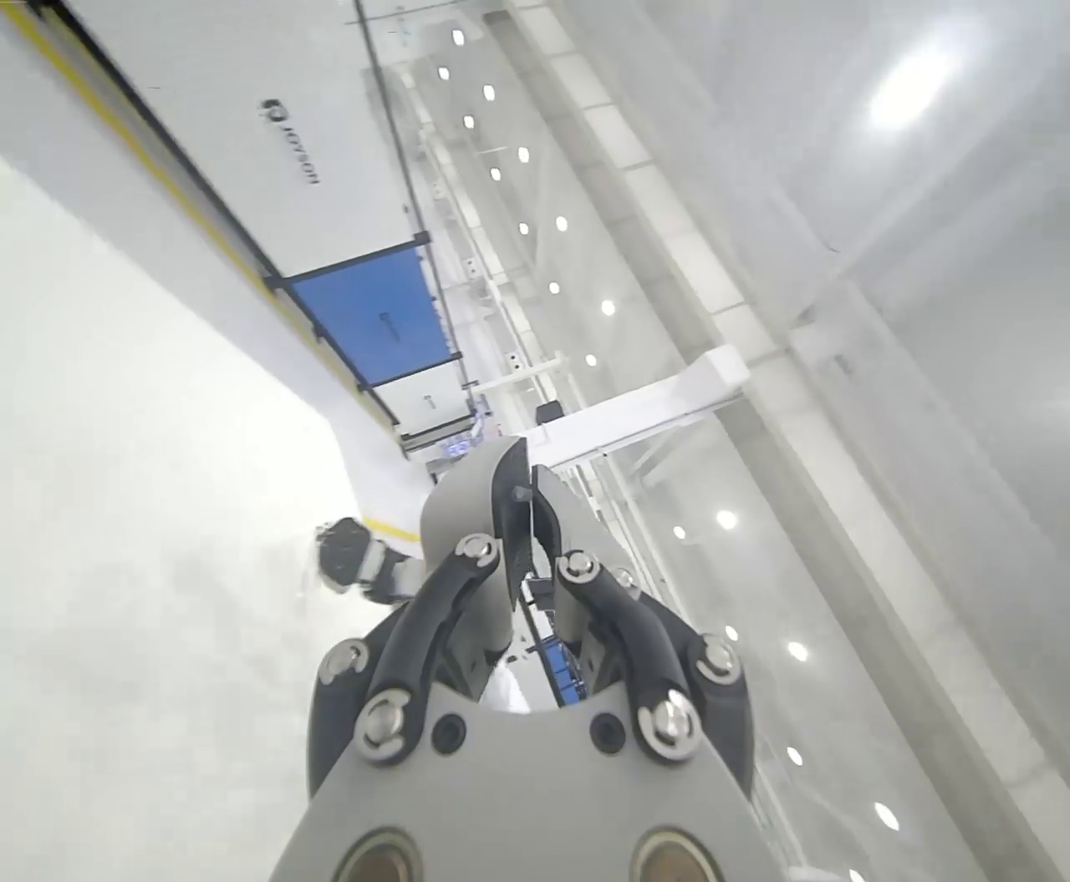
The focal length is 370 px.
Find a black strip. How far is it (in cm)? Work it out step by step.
Position in the image: (421, 237)
Edges: (283, 280), (429, 236)
Size in pixels = √((429 - 283)² + (280 - 236)²) = 152 px
Real size ≈ 73.6 cm
Depth = focal length · real size / size in pixels = 370 · 73.6 / 152 = 179.2 cm
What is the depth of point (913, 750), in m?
2.884
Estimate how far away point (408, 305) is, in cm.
217.7
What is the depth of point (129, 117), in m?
1.221
